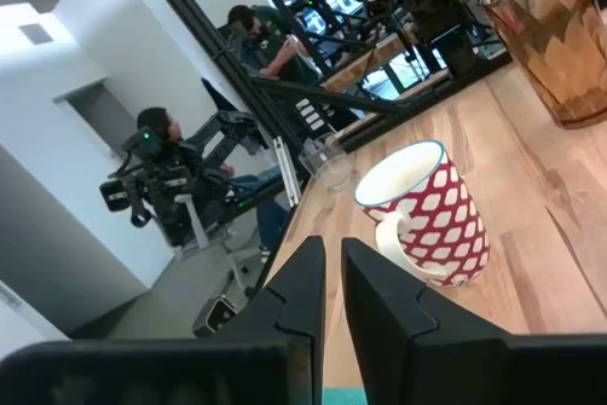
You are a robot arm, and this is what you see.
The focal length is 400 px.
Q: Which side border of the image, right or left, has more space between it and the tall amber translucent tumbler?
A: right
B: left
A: B
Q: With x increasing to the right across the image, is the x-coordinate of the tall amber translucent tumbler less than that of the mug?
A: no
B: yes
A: A
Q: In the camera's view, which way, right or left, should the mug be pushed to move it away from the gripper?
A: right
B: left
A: A
